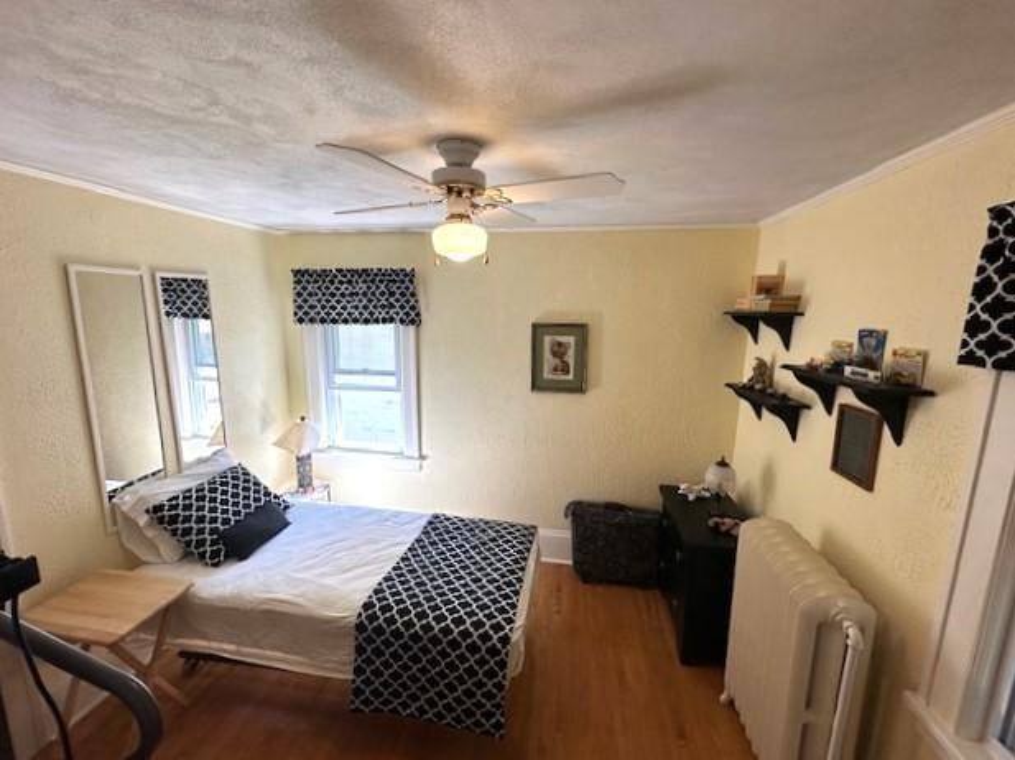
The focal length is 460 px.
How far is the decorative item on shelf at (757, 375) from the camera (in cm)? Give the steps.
Edge pixels: (759, 356), (759, 390)
True span ≈ 19.6 cm
Span in pixels = 390 - 356 = 34 px
Depth = focal length × true span / span in pixels = 460 × 19.6 / 34 = 265.2 cm
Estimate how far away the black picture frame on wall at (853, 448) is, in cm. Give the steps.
Edge pixels: (863, 407), (852, 483)
True span ≈ 29.9 cm
Span in pixels = √((863 - 852)² + (483 - 407)²) = 77 px
Depth = focal length × true span / span in pixels = 460 × 29.9 / 77 = 178.6 cm
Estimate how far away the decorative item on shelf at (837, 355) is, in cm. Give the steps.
Edge pixels: (838, 339), (838, 371)
True span ≈ 13.2 cm
Span in pixels = 371 - 339 = 32 px
Depth = focal length × true span / span in pixels = 460 × 13.2 / 32 = 189.8 cm
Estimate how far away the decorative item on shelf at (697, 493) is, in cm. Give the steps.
Edge pixels: (677, 490), (712, 495)
True span ≈ 22.8 cm
Span in pixels = √((712 - 677)² + (495 - 490)²) = 35 px
Depth = focal length × true span / span in pixels = 460 × 22.8 / 35 = 299.7 cm
